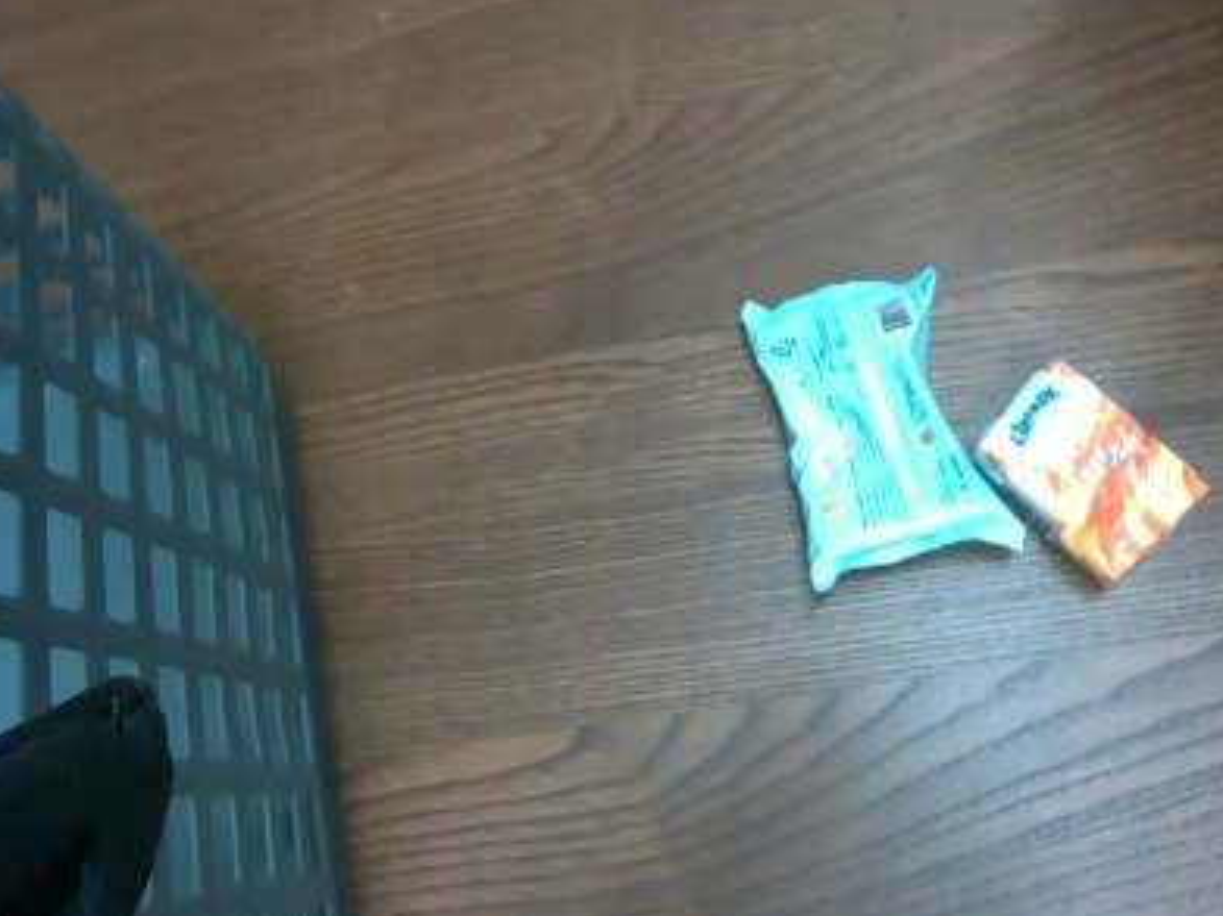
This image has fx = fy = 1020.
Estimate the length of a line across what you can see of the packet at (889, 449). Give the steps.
True span ≈ 11.8 cm
Opposite edges: (845, 284), (917, 553)
Span in pixels = √((917 − 845)² + (553 − 284)²) = 278 px
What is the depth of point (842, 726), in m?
0.392
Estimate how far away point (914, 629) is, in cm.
40.0
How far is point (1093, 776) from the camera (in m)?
0.373
